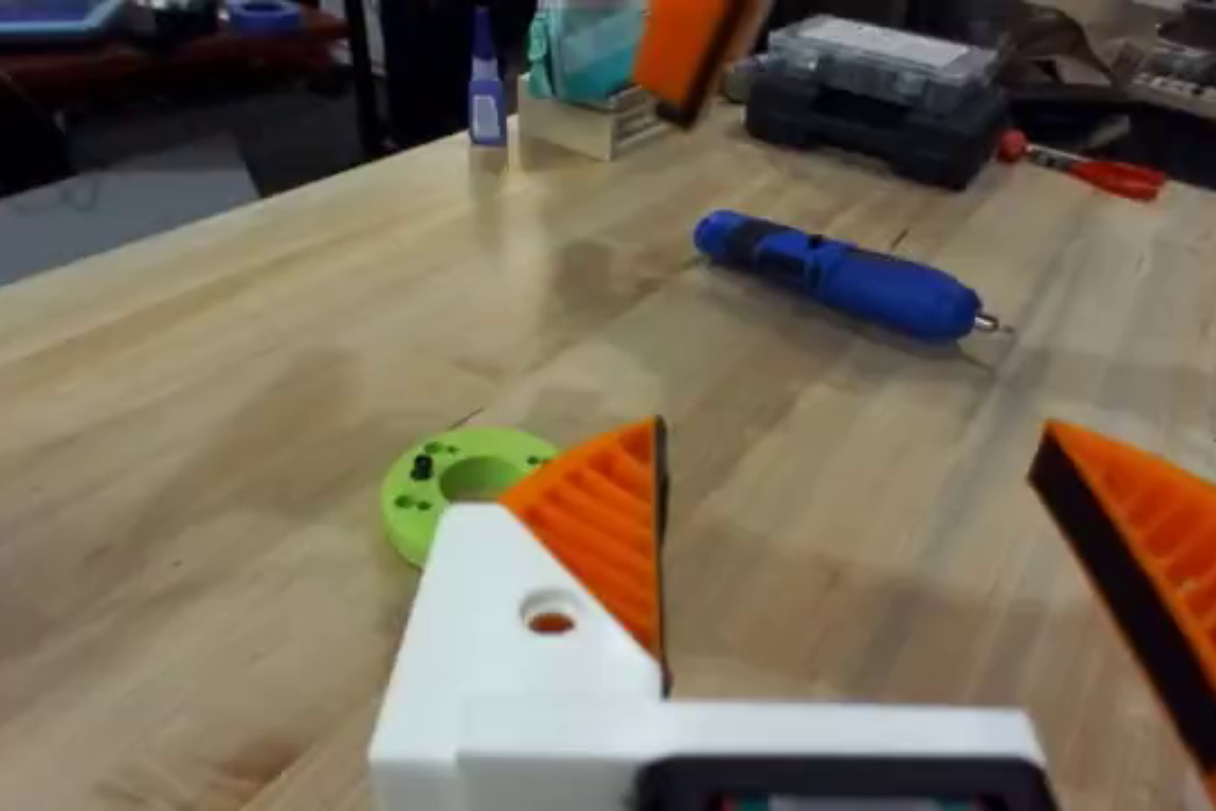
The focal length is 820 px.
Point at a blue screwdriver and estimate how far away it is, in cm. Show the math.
Pixel: (881, 289)
Opposite edges: (703, 221), (999, 330)
Apparent size = √((999 - 703)² + (330 - 221)²) = 315 px
True size ≈ 22.0 cm
Distance = focal length × true size / apparent size = 820 × 22.0 / 315 = 57.3 cm
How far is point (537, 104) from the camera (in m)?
0.78
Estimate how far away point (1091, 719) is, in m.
0.33
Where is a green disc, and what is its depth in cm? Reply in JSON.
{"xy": [467, 462], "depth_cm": 39.9}
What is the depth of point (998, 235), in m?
0.70
